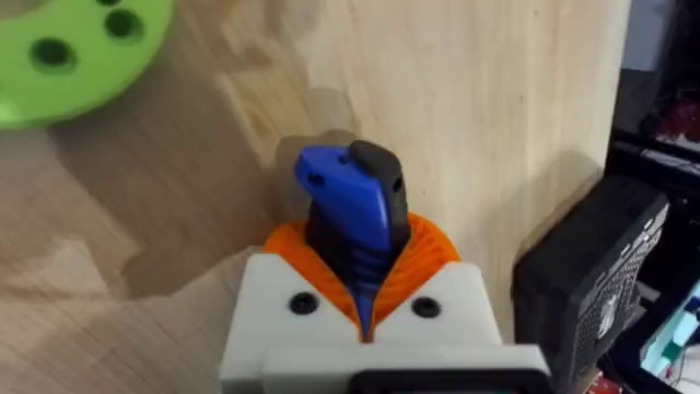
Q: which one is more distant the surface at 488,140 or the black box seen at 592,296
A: black box seen at 592,296
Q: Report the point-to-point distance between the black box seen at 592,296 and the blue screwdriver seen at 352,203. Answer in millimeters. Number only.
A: 303
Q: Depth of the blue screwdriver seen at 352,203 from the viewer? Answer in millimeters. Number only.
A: 153
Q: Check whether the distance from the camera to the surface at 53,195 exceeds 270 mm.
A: no
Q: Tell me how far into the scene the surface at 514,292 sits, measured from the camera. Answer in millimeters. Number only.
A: 400
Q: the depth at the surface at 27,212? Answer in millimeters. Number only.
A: 128
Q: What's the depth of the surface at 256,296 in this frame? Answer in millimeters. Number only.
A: 128
